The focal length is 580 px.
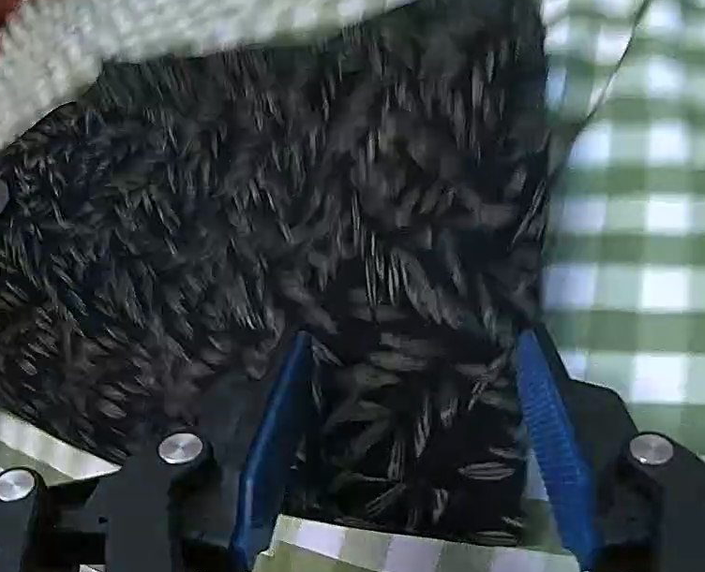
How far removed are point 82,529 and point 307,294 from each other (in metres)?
0.131

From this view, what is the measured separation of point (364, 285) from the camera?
18.6 centimetres

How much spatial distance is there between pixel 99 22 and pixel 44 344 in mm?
394

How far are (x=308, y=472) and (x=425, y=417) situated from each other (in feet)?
0.129

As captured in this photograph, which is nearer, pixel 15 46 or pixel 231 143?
pixel 231 143

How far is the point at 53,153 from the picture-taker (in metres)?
0.356

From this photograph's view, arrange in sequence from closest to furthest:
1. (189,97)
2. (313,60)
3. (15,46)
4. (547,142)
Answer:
(547,142)
(313,60)
(189,97)
(15,46)

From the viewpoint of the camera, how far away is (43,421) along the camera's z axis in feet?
0.755

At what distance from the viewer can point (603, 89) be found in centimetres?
19.2

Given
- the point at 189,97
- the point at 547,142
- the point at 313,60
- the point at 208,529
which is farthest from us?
the point at 189,97

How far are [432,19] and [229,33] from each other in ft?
0.541

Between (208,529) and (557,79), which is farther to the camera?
(557,79)

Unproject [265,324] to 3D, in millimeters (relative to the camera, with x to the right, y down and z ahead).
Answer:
(-30, 14, 198)

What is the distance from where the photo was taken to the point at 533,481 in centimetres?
13.8

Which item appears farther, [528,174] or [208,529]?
[528,174]

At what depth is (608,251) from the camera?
16.1cm

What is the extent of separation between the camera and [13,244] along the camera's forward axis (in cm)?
31.2

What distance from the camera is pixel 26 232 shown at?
31.5cm

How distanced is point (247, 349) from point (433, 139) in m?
0.100

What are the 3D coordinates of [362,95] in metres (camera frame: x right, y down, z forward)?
(0.003, -0.079, 0.230)

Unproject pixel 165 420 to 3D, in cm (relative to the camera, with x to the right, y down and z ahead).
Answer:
(-6.8, 5.0, 19.9)

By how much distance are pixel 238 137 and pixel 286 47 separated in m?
0.052

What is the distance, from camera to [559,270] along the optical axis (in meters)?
0.165
